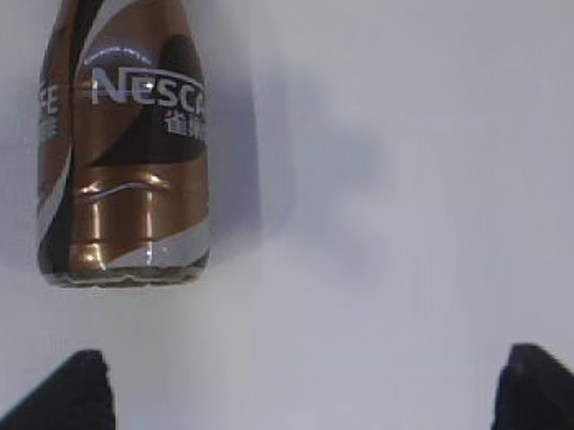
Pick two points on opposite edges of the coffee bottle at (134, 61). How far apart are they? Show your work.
Actual size ≈ 5.1 cm
Opposite edges: (45, 61), (198, 61)
Size in pixels = 198 - 45 = 153 px
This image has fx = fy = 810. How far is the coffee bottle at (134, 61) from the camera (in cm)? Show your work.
Distance = focal length × actual size / size in pixels = 810 × 5.1 / 153 = 27.0 cm
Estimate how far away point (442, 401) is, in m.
0.314
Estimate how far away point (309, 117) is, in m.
0.322
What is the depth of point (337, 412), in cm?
31.2
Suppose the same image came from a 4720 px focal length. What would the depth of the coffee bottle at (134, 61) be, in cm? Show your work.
Distance = focal length × actual size / size in pixels = 4720 × 5.1 / 153 = 157.3 cm
